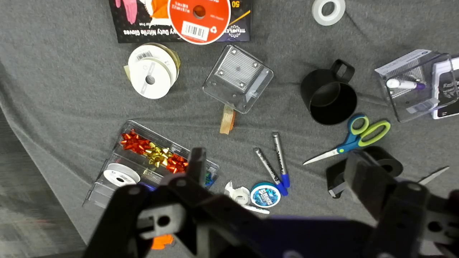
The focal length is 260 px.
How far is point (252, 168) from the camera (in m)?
0.68
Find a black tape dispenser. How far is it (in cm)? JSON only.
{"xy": [335, 173], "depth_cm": 64.6}
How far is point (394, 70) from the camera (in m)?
0.53
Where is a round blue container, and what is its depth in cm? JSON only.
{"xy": [265, 195], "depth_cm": 71.6}
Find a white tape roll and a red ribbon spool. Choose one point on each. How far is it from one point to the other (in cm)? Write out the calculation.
White tape roll: pixel (317, 12), depth ≈ 47.7 cm
Red ribbon spool: pixel (214, 18), depth ≈ 42.6 cm
Difference in the image plane ≈ 18.6 cm
Depth difference = 47.7 - 42.6 = 5.1 cm
Straight-line distance = √(difference in the image plane² + depth difference²) = √(18.6² + 5.1²) = 19.3 cm
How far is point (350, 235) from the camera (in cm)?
8.8
